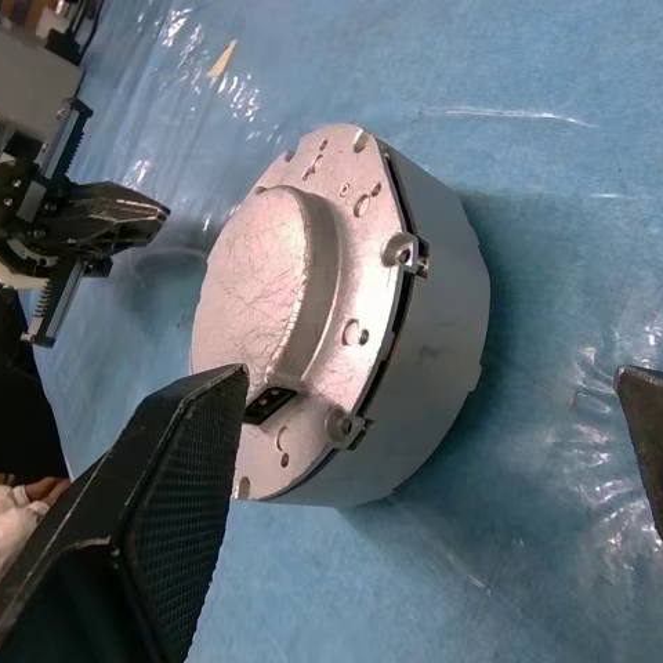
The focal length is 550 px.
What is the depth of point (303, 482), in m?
0.112
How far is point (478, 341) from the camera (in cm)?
12.4
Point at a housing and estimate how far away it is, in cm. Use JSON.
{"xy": [441, 347], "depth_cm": 11.3}
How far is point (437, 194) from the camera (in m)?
0.125
